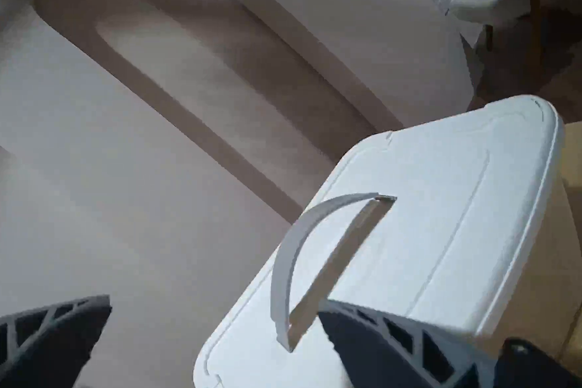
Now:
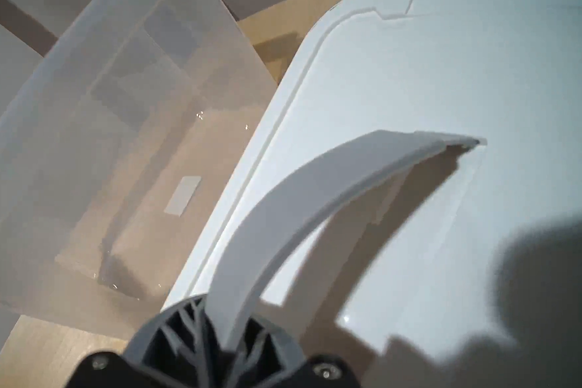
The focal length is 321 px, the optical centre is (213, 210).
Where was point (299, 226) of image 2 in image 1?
moved
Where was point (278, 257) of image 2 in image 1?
moved
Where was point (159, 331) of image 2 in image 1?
on the gripper
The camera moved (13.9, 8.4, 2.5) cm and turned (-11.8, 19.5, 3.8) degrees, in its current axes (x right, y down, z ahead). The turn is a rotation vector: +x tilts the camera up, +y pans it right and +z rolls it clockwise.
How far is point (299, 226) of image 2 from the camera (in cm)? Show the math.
In image 1: it moved, so can't triangulate
Depth ~ 8.2 cm
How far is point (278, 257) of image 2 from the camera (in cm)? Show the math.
In image 1: it moved, so can't triangulate
Depth ~ 8.2 cm
